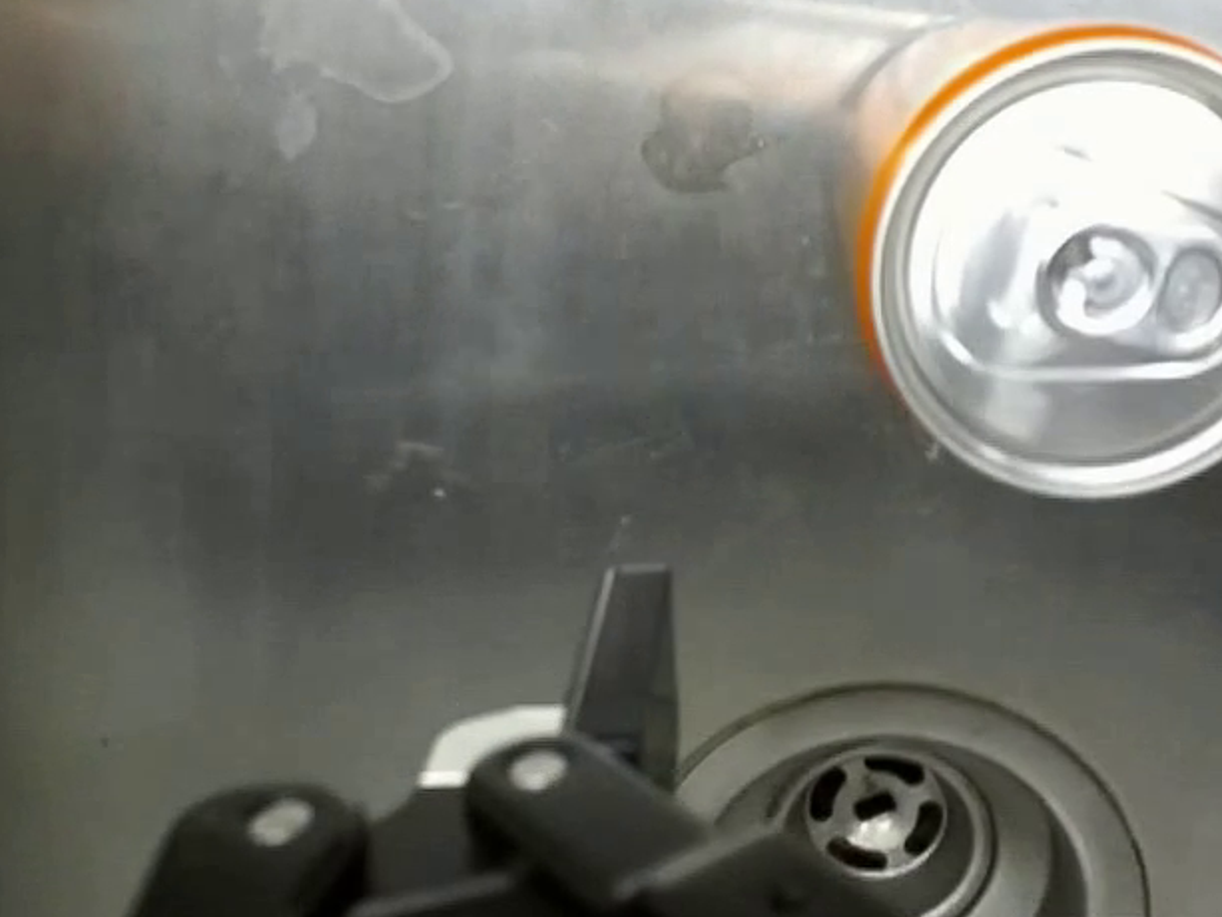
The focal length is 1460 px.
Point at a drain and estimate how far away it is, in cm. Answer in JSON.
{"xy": [914, 778], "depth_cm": 29.7}
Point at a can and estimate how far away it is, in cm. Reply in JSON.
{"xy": [1083, 184], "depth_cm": 16.3}
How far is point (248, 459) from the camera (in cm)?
26.8
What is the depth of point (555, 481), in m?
0.273
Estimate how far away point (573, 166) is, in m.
0.255
